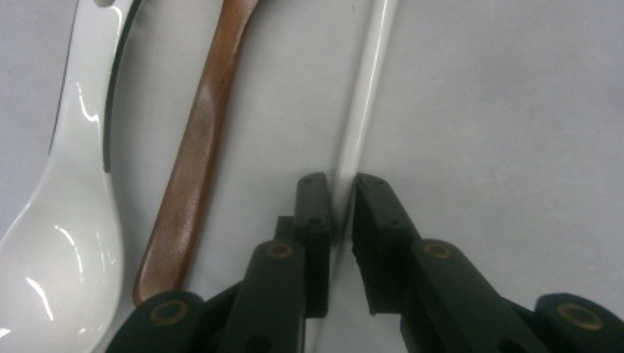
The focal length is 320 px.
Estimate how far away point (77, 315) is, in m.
0.10
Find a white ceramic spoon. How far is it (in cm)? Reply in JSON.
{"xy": [61, 246], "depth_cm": 10.1}
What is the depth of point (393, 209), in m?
0.07
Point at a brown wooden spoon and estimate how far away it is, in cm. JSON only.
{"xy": [174, 237], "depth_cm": 10.4}
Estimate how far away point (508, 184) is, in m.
0.11
